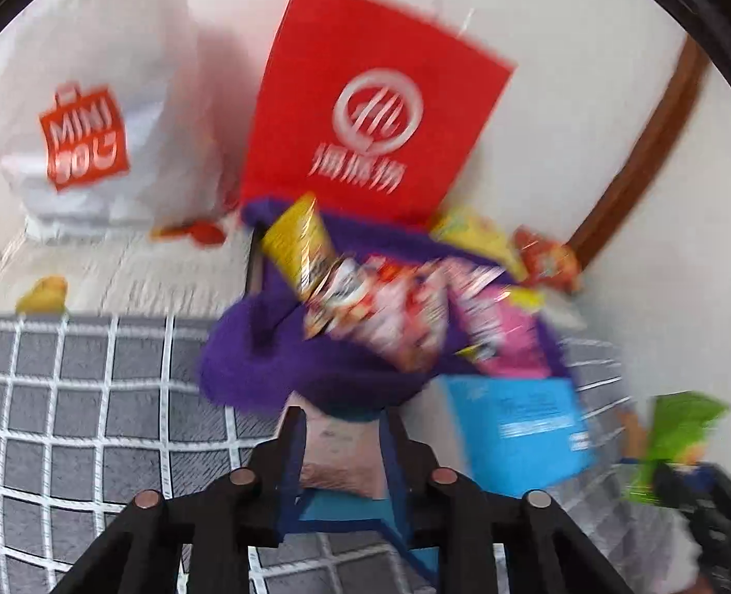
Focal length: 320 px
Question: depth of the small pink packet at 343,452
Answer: I'd estimate 15.9 cm.

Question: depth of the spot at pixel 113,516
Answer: I'd estimate 9.8 cm.

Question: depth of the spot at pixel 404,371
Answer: I'd estimate 23.1 cm.

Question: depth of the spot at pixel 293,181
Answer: I'd estimate 30.9 cm.

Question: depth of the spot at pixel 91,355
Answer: I'd estimate 15.1 cm.

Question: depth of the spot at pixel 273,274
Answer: I'd estimate 26.6 cm.

